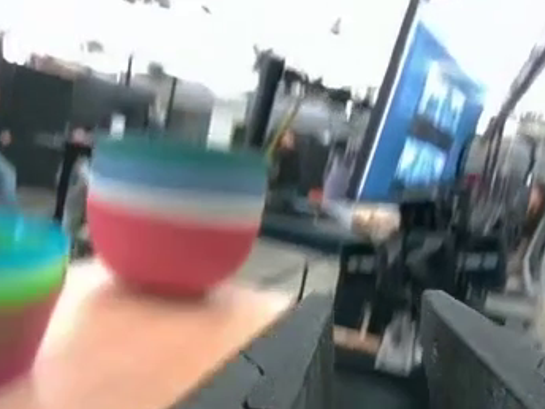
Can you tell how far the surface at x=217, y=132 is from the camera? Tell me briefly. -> Measured from the camera, the surface at x=217, y=132 is 473 centimetres away.
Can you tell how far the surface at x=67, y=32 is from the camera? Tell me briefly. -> Measured from the camera, the surface at x=67, y=32 is 491 centimetres away.
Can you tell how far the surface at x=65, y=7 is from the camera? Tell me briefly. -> Measured from the camera, the surface at x=65, y=7 is 487 centimetres away.
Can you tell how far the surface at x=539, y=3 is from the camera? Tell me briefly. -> Measured from the camera, the surface at x=539, y=3 is 345 centimetres away.
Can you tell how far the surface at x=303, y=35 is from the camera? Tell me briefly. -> Measured from the camera, the surface at x=303, y=35 is 447 centimetres away.
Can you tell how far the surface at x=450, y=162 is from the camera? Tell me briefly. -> Measured from the camera, the surface at x=450, y=162 is 139 centimetres away.
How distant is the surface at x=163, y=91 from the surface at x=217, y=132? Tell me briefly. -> The distance of the surface at x=217, y=132 from the surface at x=163, y=91 is about 62 centimetres.
